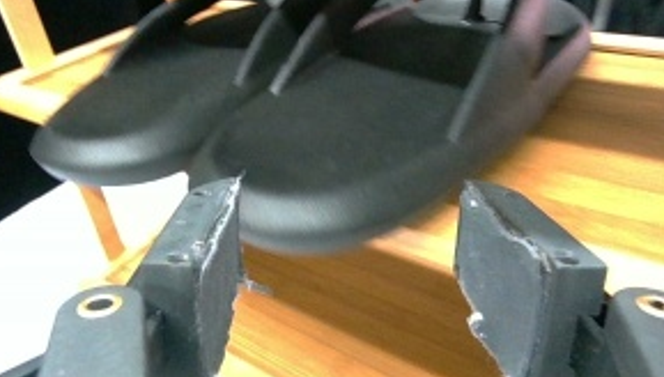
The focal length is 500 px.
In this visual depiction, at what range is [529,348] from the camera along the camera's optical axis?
0.077 metres

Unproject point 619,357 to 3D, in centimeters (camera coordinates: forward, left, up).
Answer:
(6.6, -3.7, -2.2)

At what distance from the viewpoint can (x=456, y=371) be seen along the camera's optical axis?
1.095 ft

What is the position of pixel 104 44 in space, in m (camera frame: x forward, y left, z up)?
(0.367, 0.172, 0.108)

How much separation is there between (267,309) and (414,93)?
238mm

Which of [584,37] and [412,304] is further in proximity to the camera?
[412,304]

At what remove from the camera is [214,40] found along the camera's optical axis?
0.271 metres

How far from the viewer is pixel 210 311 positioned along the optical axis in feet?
0.247

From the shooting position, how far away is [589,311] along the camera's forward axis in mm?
74

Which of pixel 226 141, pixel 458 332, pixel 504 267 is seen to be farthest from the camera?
pixel 458 332

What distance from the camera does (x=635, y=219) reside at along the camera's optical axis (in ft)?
0.580

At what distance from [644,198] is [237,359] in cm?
26.5

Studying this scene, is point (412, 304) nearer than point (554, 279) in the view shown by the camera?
No

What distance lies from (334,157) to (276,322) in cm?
23.7

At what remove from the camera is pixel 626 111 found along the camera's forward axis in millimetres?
239

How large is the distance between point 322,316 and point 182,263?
1.051 feet

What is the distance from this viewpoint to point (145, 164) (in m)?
0.186

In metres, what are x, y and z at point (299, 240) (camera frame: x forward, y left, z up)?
(0.148, 0.010, -0.015)

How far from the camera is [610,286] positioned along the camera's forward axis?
14.7 centimetres

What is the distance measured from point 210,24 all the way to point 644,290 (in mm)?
268

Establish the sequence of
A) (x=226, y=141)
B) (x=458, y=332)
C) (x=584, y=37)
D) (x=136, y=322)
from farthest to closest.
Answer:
(x=458, y=332) → (x=584, y=37) → (x=226, y=141) → (x=136, y=322)

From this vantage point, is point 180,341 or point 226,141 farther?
point 226,141

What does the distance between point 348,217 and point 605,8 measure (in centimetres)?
148.6
